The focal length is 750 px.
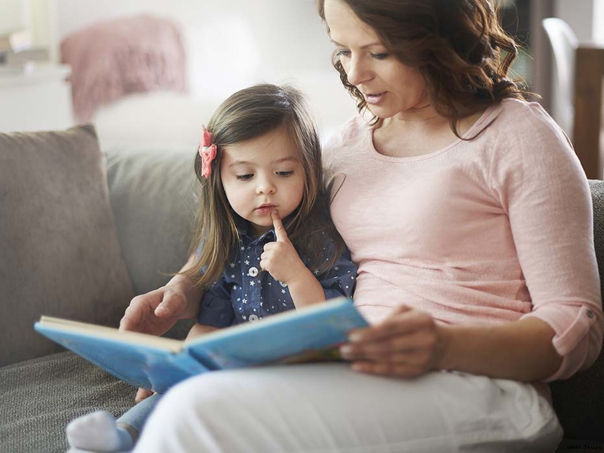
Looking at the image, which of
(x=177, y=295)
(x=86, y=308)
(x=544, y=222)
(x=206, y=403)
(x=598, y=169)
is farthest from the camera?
(x=598, y=169)

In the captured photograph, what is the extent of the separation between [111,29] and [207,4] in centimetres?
65

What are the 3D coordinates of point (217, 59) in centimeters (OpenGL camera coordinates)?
(-54, 107, -477)

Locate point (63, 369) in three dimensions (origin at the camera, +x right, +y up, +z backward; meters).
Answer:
(-0.49, -0.30, -1.54)

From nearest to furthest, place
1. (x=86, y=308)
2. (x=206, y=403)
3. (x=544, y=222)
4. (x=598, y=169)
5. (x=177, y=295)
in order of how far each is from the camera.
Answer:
(x=206, y=403) < (x=544, y=222) < (x=177, y=295) < (x=86, y=308) < (x=598, y=169)

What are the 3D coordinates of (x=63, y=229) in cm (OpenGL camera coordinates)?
(-52, -1, -161)

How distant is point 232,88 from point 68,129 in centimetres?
317

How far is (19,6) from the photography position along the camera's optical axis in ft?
10.4

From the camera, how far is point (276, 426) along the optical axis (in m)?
0.89

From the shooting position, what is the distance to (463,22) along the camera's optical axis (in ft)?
3.79

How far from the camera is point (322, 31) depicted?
15.4ft

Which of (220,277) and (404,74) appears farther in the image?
(220,277)

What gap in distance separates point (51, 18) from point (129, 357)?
9.96 ft

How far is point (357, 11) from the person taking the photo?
1136 mm

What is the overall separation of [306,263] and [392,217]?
215 millimetres

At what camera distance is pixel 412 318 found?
93 centimetres

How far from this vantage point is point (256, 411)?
2.92 ft

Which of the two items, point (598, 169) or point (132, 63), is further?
point (132, 63)

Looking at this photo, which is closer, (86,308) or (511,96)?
(511,96)

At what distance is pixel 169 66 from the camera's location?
4.54 m

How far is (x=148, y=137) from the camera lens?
14.0 ft

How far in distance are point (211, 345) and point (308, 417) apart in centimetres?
15

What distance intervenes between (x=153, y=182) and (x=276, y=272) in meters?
0.59
